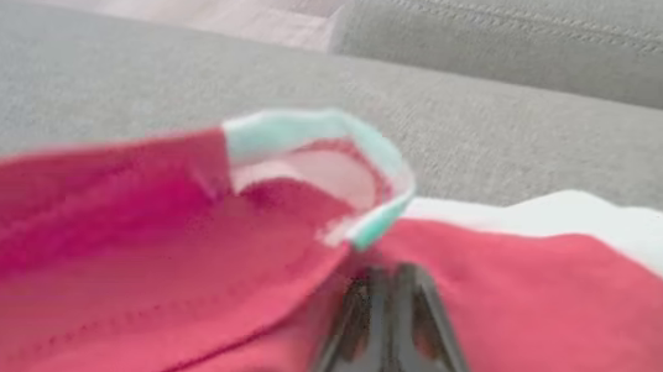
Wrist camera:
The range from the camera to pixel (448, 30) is 16.6 inches.
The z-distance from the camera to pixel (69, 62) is 11.0 inches.
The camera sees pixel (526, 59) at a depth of 15.9 inches.
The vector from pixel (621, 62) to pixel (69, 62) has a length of 12.5 inches.
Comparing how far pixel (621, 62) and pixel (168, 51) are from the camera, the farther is pixel (621, 62).
